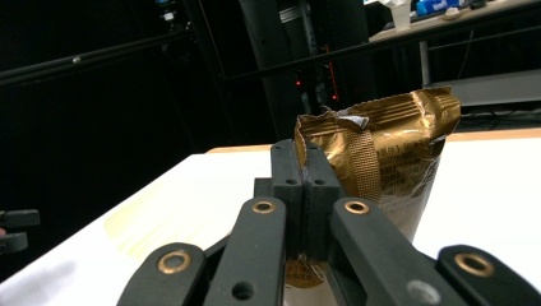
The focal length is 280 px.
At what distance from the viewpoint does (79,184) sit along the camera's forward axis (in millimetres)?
1116

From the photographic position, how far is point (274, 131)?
1.677m

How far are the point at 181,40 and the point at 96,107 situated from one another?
0.576m

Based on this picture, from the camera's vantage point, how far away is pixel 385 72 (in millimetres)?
1755

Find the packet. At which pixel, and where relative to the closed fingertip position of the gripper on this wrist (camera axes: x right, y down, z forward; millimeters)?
(384, 153), offset (42, -8, 9)

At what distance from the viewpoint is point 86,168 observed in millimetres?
1135

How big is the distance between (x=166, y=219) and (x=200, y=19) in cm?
127.3

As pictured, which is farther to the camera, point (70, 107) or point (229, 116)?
point (229, 116)

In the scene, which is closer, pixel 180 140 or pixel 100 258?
pixel 100 258

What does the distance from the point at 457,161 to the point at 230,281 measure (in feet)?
1.442

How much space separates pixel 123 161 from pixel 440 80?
1.712 metres

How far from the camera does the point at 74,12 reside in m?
1.107

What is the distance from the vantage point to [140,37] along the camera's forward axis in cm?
131.9

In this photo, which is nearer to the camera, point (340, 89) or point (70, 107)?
point (70, 107)

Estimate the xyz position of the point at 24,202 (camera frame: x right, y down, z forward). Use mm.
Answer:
(-879, 174, 988)

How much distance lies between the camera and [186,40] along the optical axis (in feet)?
4.892

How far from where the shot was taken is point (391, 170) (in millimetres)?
124

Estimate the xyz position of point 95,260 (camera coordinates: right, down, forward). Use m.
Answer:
(-0.295, 0.181, 0.465)
